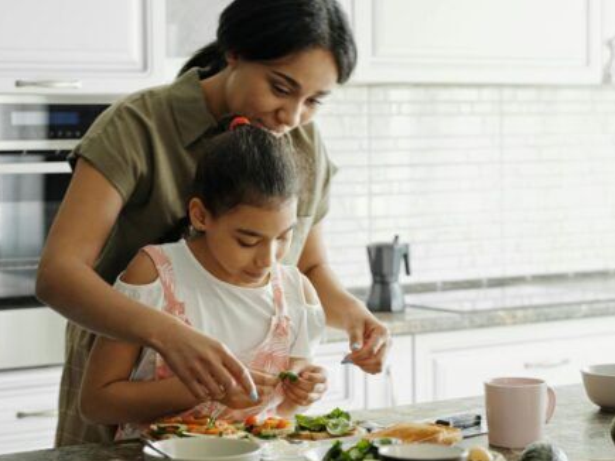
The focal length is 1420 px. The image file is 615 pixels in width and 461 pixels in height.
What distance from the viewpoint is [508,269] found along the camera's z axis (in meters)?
4.89

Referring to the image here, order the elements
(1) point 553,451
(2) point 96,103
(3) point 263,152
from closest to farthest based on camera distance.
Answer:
(1) point 553,451, (3) point 263,152, (2) point 96,103

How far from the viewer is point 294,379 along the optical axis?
6.71 ft

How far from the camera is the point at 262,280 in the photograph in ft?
7.39

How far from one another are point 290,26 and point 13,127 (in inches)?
60.0

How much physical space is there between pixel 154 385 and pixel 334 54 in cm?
58

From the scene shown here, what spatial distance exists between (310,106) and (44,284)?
0.51 metres

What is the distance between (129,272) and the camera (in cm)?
218

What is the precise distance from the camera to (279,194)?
2.10 metres

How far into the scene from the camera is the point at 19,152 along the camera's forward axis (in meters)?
3.54

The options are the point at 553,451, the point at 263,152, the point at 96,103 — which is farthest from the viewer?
the point at 96,103

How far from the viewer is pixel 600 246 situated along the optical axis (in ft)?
16.9

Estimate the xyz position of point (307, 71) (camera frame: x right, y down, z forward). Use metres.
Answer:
(0.00, -0.24, 2.19)

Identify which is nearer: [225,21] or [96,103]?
[225,21]

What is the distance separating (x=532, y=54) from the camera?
4334mm

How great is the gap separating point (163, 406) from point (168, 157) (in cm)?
43

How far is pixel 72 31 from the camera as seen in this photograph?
3.51 m

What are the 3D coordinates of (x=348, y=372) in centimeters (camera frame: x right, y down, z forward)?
(11, 38, 378)

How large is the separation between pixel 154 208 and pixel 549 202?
9.50 feet

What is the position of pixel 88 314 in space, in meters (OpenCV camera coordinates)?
(-0.32, 0.12, 2.05)

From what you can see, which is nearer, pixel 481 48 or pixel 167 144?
pixel 167 144

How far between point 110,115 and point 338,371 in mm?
1647

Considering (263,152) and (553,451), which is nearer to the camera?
(553,451)
